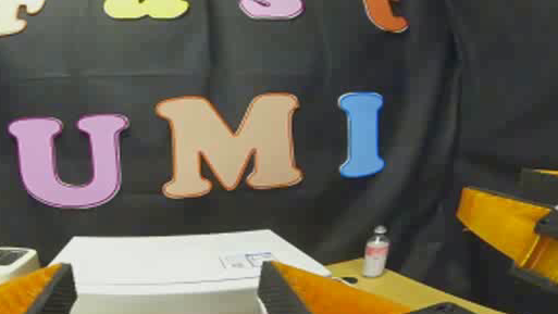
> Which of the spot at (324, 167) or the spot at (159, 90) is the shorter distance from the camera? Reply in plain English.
Comparing the spot at (324, 167) and the spot at (159, 90), the smaller distance from the camera belongs to the spot at (159, 90).
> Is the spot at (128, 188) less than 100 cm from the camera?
yep
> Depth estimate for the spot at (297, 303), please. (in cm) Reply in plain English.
The distance from the camera to the spot at (297, 303) is 11 cm.
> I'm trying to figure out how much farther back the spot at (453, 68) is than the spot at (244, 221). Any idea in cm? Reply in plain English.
The distance from the camera to the spot at (453, 68) minus the distance to the spot at (244, 221) comes out to 18 cm.
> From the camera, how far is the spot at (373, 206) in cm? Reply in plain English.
From where the picture was taken, the spot at (373, 206) is about 80 cm away.
